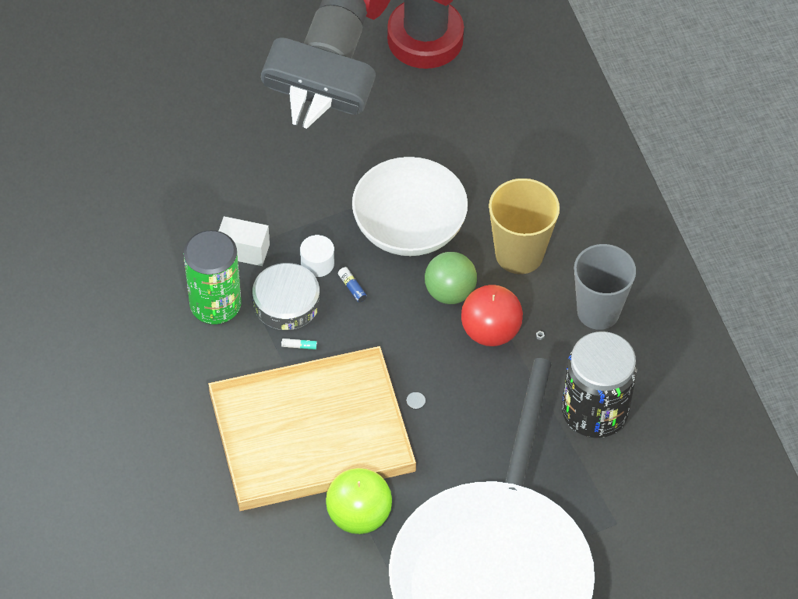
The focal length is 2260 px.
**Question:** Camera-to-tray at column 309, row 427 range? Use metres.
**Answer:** 2.79

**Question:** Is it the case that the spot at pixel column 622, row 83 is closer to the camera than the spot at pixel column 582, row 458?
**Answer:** No

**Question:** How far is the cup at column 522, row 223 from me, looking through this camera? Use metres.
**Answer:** 2.94

